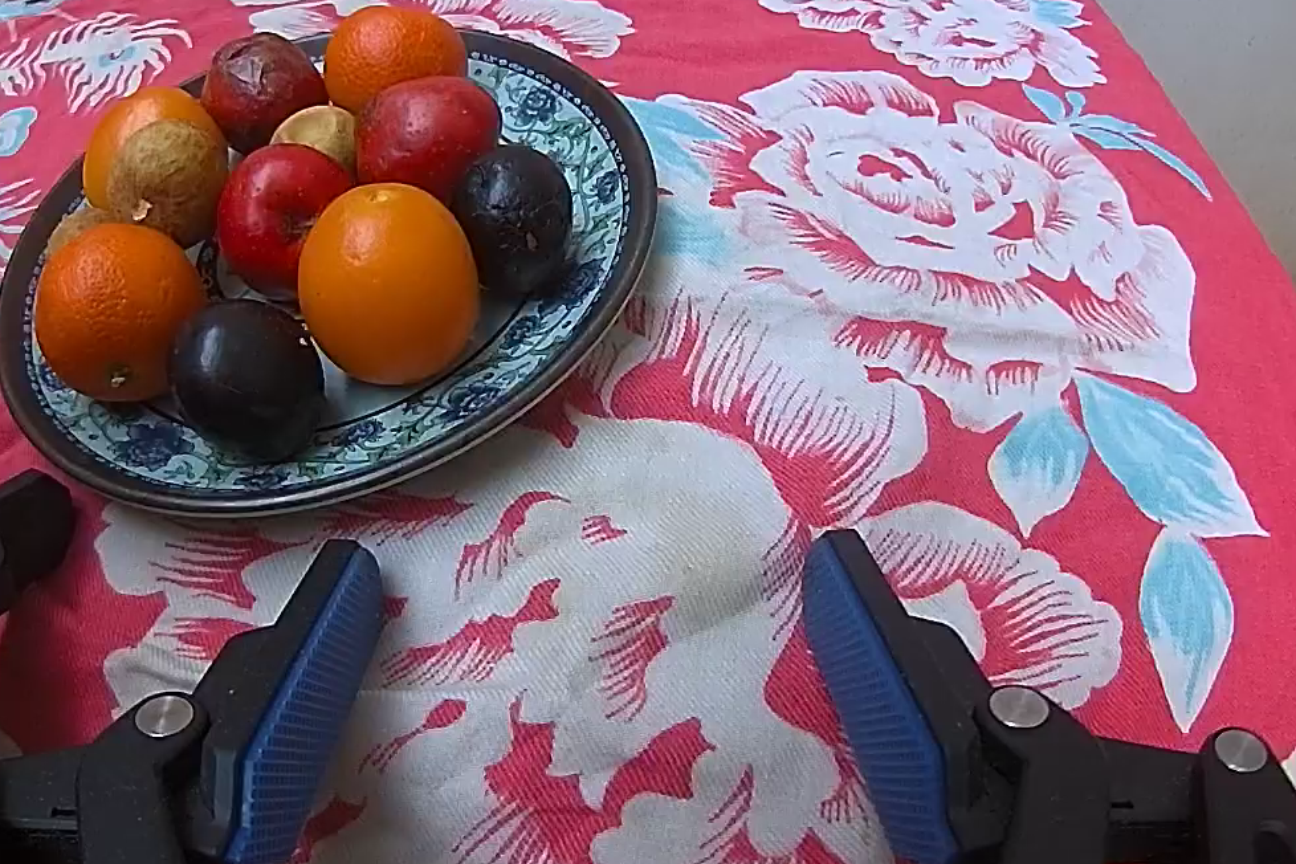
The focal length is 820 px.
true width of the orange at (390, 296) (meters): 0.03
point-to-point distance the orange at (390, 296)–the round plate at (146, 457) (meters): 0.06
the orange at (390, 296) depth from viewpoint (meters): 0.13
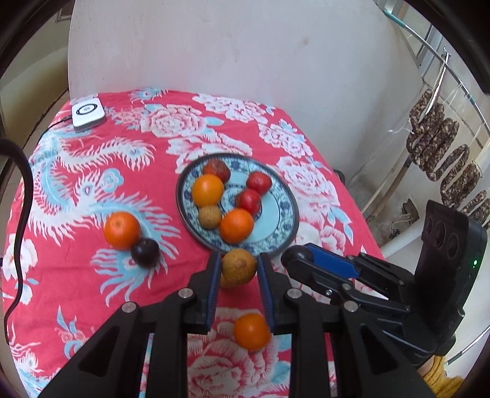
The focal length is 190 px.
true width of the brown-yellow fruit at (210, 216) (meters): 0.02
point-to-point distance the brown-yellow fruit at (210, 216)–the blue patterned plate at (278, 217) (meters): 0.09
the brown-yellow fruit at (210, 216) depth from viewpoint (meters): 0.17
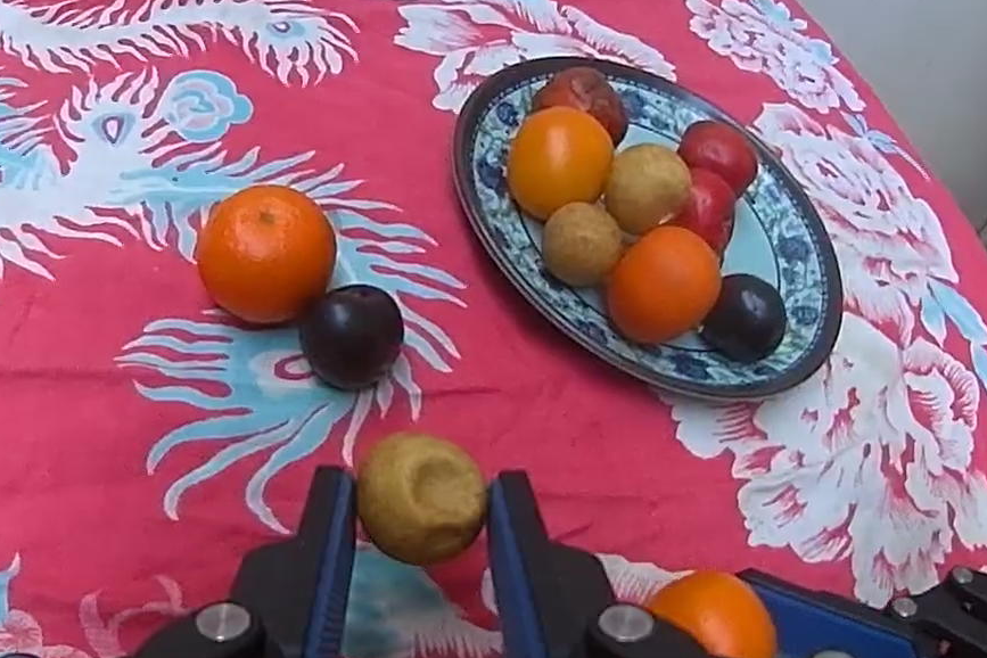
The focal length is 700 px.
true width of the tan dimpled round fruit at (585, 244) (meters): 0.02
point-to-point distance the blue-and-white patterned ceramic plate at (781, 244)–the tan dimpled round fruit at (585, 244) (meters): 0.11
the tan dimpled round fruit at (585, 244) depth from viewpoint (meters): 0.19
